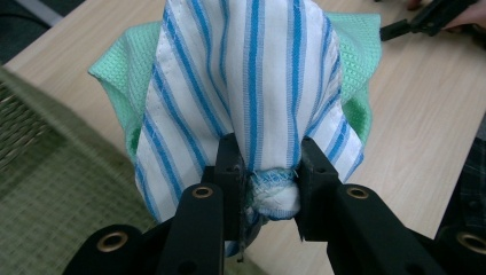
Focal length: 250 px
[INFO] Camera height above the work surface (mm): 309
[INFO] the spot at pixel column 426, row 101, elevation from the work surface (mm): 0
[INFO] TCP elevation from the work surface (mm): 200
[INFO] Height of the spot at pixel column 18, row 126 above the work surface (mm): 37
